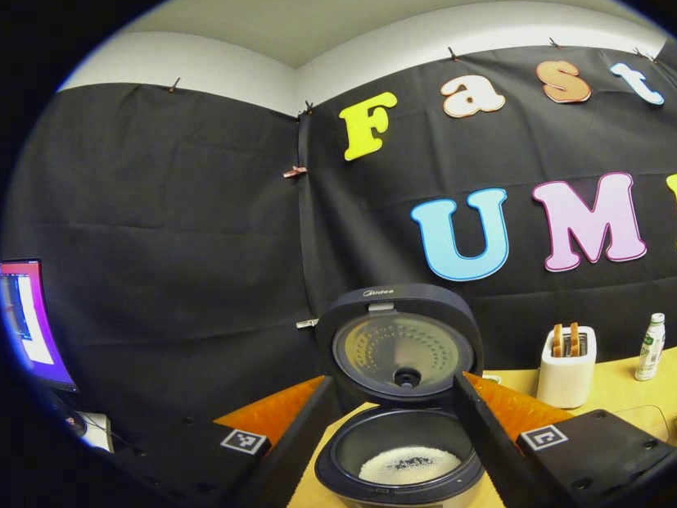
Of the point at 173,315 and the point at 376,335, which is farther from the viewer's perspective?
the point at 173,315

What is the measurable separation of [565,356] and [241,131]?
4.728 ft

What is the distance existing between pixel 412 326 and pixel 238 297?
28.57 inches

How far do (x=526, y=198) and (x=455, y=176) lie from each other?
256 mm

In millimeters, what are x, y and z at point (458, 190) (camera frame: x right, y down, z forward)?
(390, -243, 774)

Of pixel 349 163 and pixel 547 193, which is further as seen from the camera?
pixel 349 163

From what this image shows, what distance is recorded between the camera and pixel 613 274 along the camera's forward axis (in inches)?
17.32

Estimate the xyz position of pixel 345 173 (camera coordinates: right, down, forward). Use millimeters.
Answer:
(18, -389, 1070)

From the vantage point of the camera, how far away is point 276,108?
1.286 m

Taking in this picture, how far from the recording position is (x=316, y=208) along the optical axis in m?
1.151

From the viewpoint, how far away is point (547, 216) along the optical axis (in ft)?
1.958

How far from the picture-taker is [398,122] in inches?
35.89

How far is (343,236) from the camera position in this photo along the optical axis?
1.036 meters

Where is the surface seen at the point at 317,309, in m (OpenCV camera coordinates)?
(-0.096, 0.267, 1.099)

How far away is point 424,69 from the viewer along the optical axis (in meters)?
0.834

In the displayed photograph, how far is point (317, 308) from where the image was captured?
3.608ft

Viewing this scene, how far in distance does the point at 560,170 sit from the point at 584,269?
1.193 ft

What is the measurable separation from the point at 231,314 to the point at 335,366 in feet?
1.925

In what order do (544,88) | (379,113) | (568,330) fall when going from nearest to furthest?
(568,330), (544,88), (379,113)

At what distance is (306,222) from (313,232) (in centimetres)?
6.1

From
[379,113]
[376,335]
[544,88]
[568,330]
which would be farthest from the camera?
[379,113]

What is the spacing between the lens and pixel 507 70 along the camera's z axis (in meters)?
0.605

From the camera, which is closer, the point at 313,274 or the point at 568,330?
the point at 568,330
